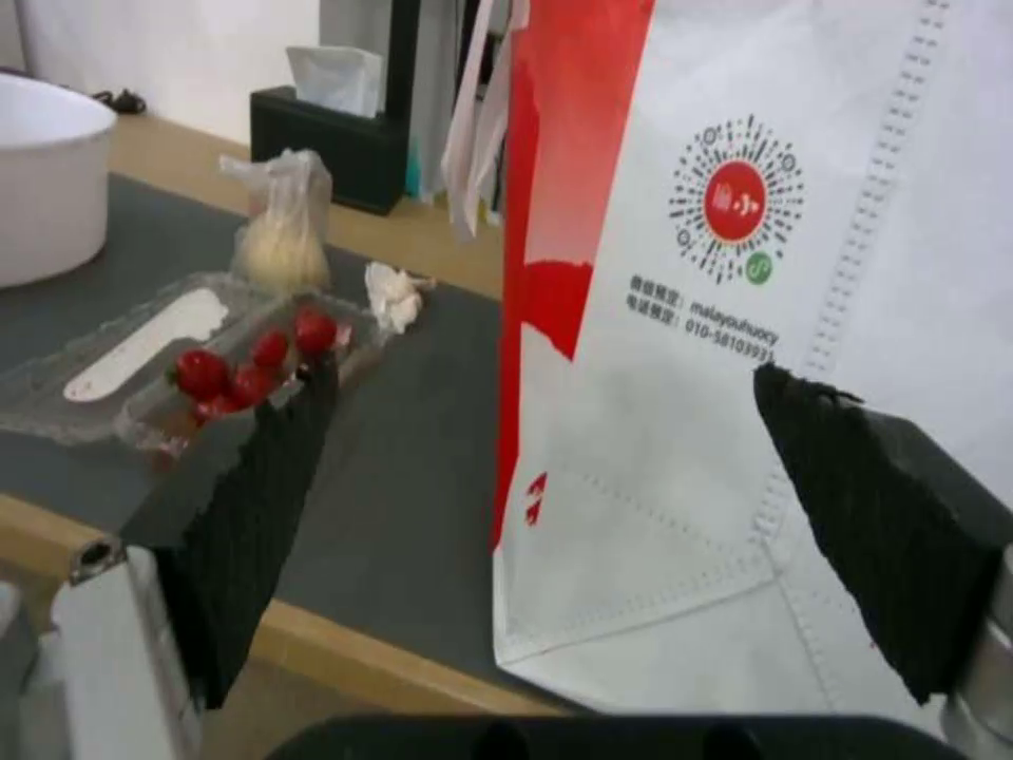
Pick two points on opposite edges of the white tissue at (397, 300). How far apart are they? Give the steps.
Physical span ≈ 5.5 cm
Edge pixels: (367, 291), (420, 308)
Apparent span = √((420 − 367)² + (308 − 291)²) = 56 px
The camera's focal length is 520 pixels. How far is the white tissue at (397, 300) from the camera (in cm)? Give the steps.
Depth = focal length × physical span ÷ apparent span = 520 × 5.5 ÷ 56 = 51.1 cm
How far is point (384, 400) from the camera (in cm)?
42.2
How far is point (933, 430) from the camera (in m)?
0.184
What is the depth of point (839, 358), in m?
0.189
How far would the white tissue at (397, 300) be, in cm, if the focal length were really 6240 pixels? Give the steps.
Depth = focal length × physical span ÷ apparent span = 6240 × 5.5 ÷ 56 = 612.9 cm
